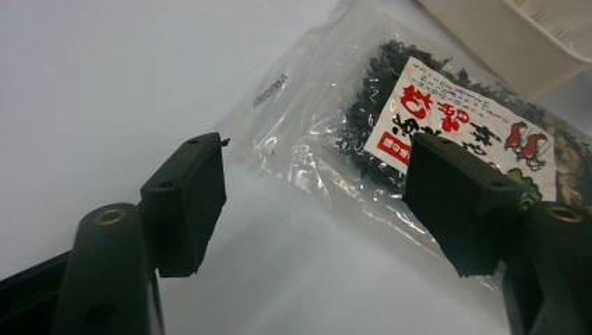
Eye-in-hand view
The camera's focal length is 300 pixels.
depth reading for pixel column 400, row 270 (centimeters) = 17.3
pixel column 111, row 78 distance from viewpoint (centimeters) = 18.2
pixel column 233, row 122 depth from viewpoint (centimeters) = 18.9
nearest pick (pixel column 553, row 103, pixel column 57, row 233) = pixel column 57, row 233
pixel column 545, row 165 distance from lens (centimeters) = 20.0
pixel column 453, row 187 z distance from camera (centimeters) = 8.5
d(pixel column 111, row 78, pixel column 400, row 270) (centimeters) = 20.5
